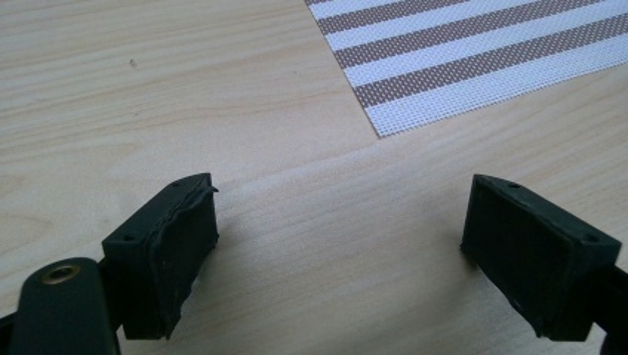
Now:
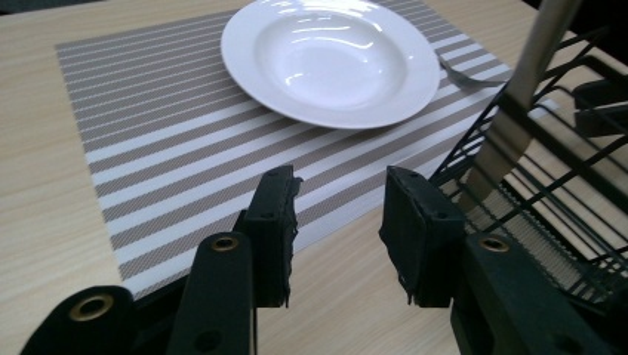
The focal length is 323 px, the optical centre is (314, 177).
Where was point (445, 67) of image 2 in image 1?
out of view
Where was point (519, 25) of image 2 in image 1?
out of view
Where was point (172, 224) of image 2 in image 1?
[400, 17]
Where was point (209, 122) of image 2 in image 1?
out of view
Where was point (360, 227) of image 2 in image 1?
out of view
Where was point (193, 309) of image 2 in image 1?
on the gripper
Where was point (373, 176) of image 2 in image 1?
out of view
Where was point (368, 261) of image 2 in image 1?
out of view
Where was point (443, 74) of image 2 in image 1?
out of view
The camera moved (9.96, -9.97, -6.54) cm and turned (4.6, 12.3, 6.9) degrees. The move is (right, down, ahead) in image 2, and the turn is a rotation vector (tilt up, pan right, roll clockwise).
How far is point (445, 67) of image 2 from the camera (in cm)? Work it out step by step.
Match in image 1: out of view, so can't triangulate
Depth by eye ≈ 37.5 cm
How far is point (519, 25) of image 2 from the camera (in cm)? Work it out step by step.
Match in image 1: out of view, so can't triangulate
Depth by eye ≈ 45.7 cm
